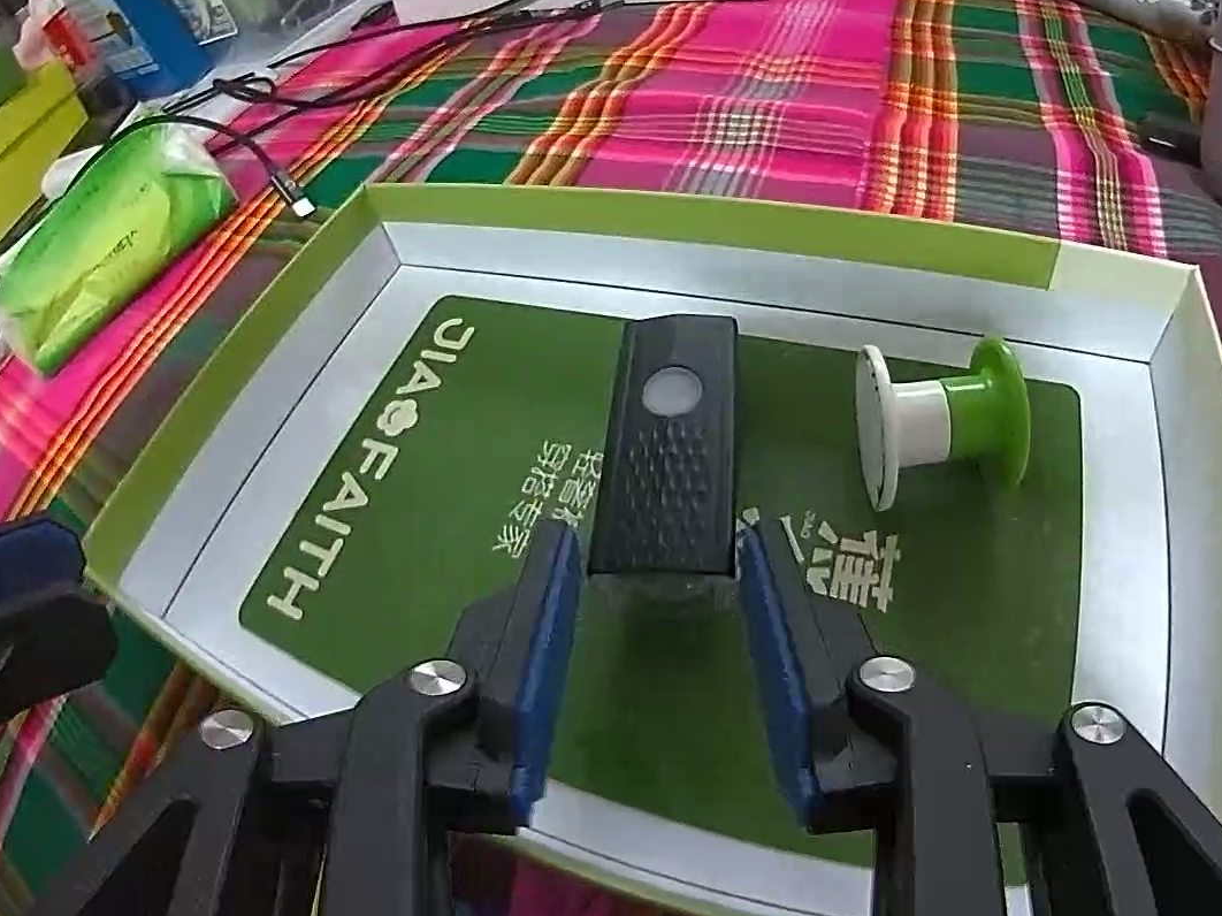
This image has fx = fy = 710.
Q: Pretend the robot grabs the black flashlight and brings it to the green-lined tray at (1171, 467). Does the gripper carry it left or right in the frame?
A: right
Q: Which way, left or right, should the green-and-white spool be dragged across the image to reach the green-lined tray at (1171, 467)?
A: right
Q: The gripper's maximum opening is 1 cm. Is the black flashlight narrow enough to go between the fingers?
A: No.
